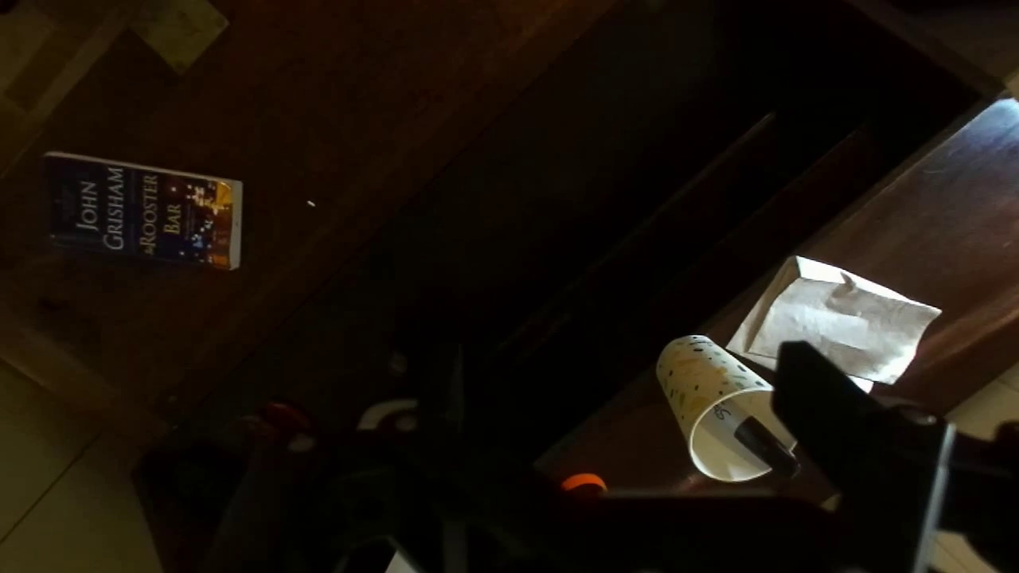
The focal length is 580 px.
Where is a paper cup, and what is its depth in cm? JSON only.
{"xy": [716, 392], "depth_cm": 43.3}
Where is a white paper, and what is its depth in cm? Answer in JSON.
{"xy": [822, 307], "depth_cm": 53.4}
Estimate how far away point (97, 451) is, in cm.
74.4
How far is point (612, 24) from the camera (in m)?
0.66
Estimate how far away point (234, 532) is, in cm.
8.6
